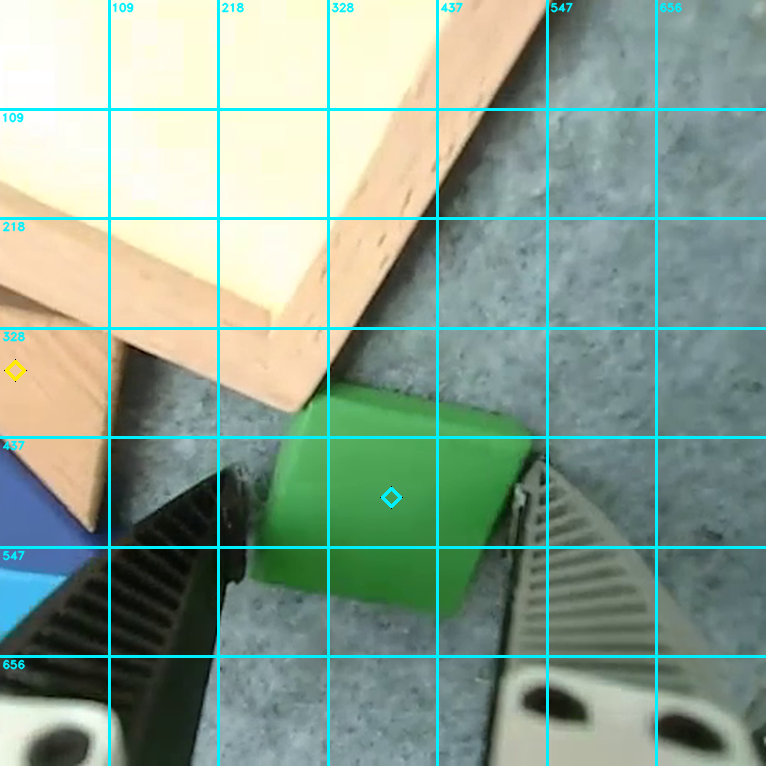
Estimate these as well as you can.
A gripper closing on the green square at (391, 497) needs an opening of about 35 mm.
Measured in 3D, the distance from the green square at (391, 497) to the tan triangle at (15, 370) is 58 mm.
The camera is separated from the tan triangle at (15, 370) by 102 mm.
